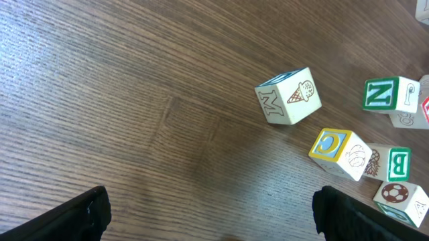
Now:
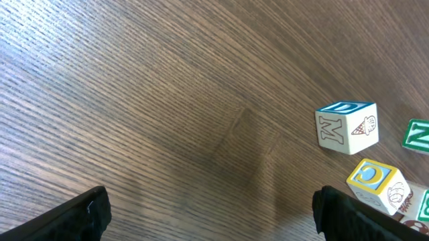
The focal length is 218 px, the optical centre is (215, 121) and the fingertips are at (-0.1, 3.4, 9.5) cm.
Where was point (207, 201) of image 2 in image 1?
[152, 199]
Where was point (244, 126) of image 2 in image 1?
[176, 115]
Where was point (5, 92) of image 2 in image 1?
out of view
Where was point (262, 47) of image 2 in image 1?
[179, 32]
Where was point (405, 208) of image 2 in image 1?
[375, 172]
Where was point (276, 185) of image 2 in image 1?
[228, 171]
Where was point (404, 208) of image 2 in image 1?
[374, 172]
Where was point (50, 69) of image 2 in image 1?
out of view
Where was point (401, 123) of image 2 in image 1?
[356, 86]
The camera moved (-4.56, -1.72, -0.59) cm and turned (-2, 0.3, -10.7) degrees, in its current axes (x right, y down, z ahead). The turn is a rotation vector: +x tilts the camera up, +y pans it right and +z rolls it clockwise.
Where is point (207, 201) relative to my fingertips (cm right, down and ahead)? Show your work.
Same point in image 1: (152, 199)
Lens distortion: small
With the camera's turn undone = (152, 199) rotated by (2, -0.3, 10.7) degrees = (139, 178)
Disparity in x = 139 - 207 = -68 px
Pixels from centre = 139 - 215 = -76 px
Depth = (focal length * move right - pixels from centre * move ahead) / disparity = (218 * (-4.56) - (-76) * (-0.59)) / (-68) = (-994.08 - 44.84) / (-68) = -1038.92 / (-68) = 15.3 cm
Right of the camera = (x - centre x) * depth / focal length = (207 - 215) * 15.3 / 218 = -0.6 cm
Down from the camera = (y - centre y) * depth / focal length = (201 - 121) * 15.3 / 218 = 5.6 cm
Offset = (right, down, depth) - fingertips = (-0.6, 5.6, 15.3) - (-0.1, 3.4, 9.5) = (-0.5, 2.2, 5.8) cm
Between the fingers? no
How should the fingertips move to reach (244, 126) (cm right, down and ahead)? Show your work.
Same point in image 1: (176, 115)
Lens distortion: small
With the camera's turn undone = (176, 115) rotated by (2, -0.3, 10.7) degrees = (177, 100)
Disparity in x = 177 - 244 = -67 px
Pixels from centre = 177 - 215 = -38 px
Depth = (focal length * move right - pixels from centre * move ahead) / disparity = (218 * (-4.56) - (-38) * (-0.59)) / (-67) = (-994.08 - 22.42) / (-67) = -1016.5 / (-67) = 15.2 cm
Right of the camera = (x - centre x) * depth / focal length = (244 - 215) * 15.2 / 218 = 2.0 cm
Down from the camera = (y - centre y) * depth / focal length = (126 - 121) * 15.2 / 218 = 0.3 cm
Offset = (right, down, depth) - fingertips = (2.0, 0.3, 15.2) - (-0.1, 3.4, 9.5) = (2.1, -3.1, 5.7) cm
Between the fingers? no
